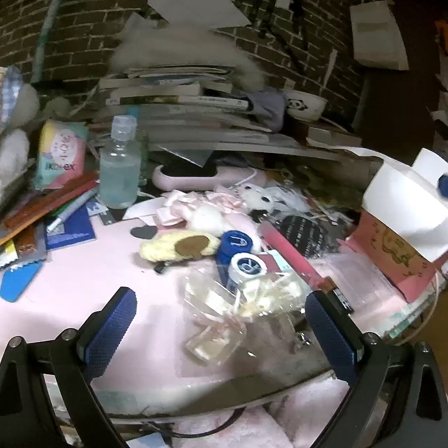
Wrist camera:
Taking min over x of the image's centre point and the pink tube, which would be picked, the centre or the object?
the centre

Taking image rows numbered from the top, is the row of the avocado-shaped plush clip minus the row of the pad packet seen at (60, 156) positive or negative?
positive

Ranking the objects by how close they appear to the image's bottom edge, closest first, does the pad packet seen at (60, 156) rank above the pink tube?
no

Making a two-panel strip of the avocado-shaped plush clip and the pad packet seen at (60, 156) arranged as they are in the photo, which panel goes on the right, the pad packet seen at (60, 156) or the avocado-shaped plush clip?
the avocado-shaped plush clip

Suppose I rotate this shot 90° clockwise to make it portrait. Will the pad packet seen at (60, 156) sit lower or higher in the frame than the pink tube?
higher

